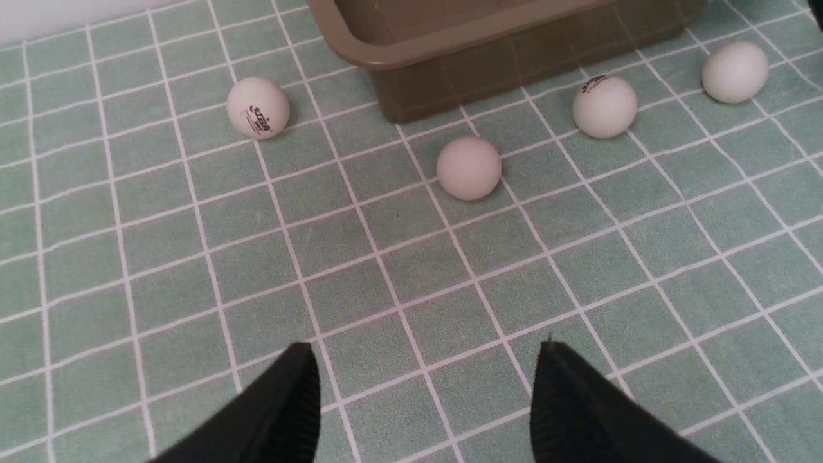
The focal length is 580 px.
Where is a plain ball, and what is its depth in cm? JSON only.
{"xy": [470, 164], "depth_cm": 34.6}
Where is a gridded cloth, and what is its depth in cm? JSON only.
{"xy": [204, 246], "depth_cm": 35.7}
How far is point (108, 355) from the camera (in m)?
0.323
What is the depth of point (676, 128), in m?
0.398
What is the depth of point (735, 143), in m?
0.390
